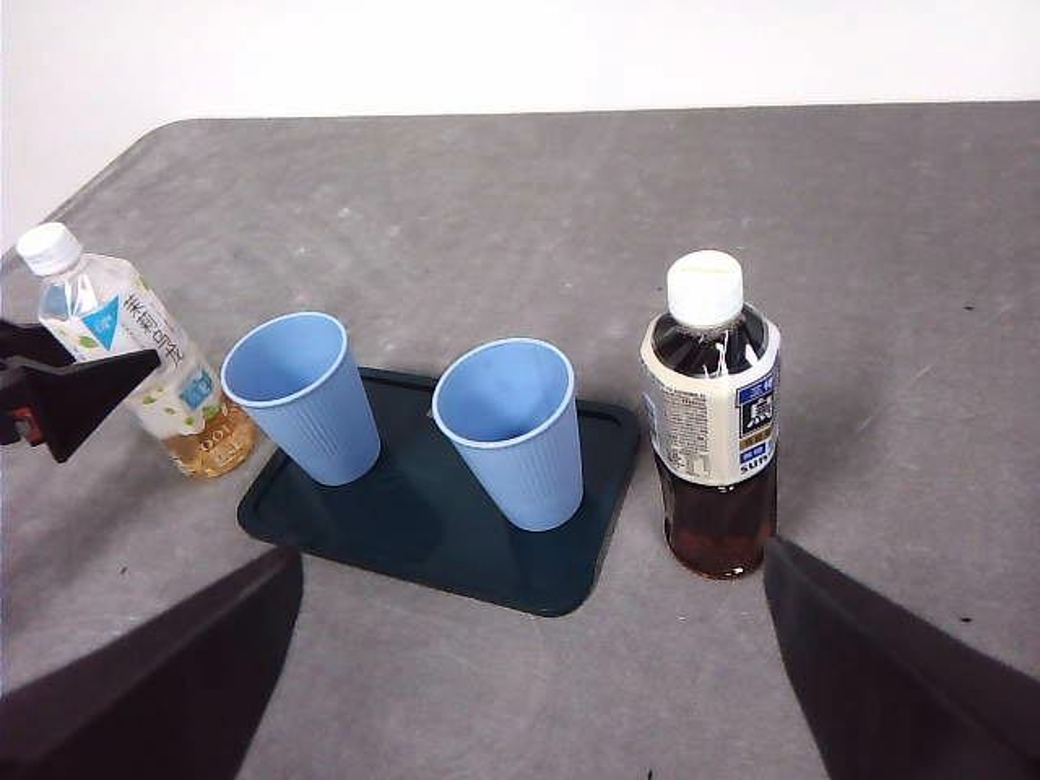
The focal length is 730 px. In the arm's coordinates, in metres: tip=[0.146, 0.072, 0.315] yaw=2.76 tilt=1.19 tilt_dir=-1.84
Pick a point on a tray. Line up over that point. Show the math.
Tray: at (416, 520)
Going straight down, the gripper lands: below the image
Gap right in the image ~ -0.153 m
Gap up in the image ~ 0.227 m
Image right, in the arm's axes = (cos(yaw), sin(yaw)) = (cos(2.76), sin(2.76)) = (-0.928, 0.372)
Image up, in the arm's axes = (-sin(yaw), cos(yaw)) = (-0.372, -0.928)
Move = gap right * image right + gap up * image up = -0.153 * (-0.928, 0.372) + 0.227 * (-0.372, -0.928) = (0.058, -0.268) m
Goal = tip + move = (0.146, 0.072) + (0.058, -0.268) = (0.204, -0.196) m
Length of the move = sqrt(0.058**2 + (-0.268)**2) = 0.274 m
Lined up before the move (within 0.02 m)? 0.274 >= 0.02, so no
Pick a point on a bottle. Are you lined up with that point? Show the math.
Bottle: at (99, 307)
Going straight down, the gripper lands: below the image
Gap right in the image ~ -0.301 m
Gap up in the image ~ 0.291 m
Image right, in the arm's axes = (cos(yaw), sin(yaw)) = (cos(2.76), sin(2.76)) = (-0.928, 0.372)
Image up, in the arm's axes = (-sin(yaw), cos(yaw)) = (-0.372, -0.928)
Move = gap right * image right + gap up * image up = -0.301 * (-0.928, 0.372) + 0.291 * (-0.372, -0.928) = (0.171, -0.382) m
Goal = tip + move = (0.146, 0.072) + (0.171, -0.382) = (0.317, -0.310) m
Length of the move = sqrt(0.171**2 + (-0.382)**2) = 0.419 m
Lined up (within 0.02 m)? 0.419 >= 0.02, so no
